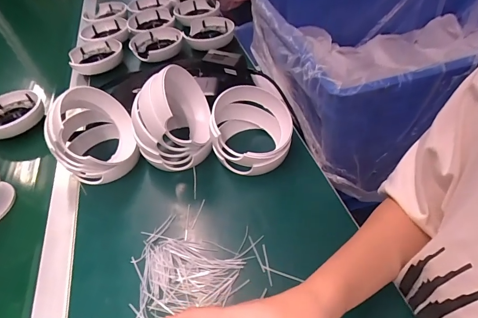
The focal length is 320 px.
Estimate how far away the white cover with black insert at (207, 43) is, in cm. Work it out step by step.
Edge pixels: (183, 36), (235, 27)
Real span ≈ 12.1 cm
Span in the image = sqrt((235 - 183)^2 + (36 - 27)^2) = 53 px
Depth = focal length * real span / span in the image = 320 * 12.1 / 53 = 73.1 cm
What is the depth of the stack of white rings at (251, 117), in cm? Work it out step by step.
Edge pixels: (250, 85), (250, 175)
Real span ≈ 13.3 cm
Span in the image = 175 - 85 = 90 px
Depth = focal length * real span / span in the image = 320 * 13.3 / 90 = 47.3 cm
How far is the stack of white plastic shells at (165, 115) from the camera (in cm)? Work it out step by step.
Edge pixels: (171, 64), (171, 171)
Real span ≈ 15.7 cm
Span in the image = 171 - 64 = 107 px
Depth = focal length * real span / span in the image = 320 * 15.7 / 107 = 47.0 cm
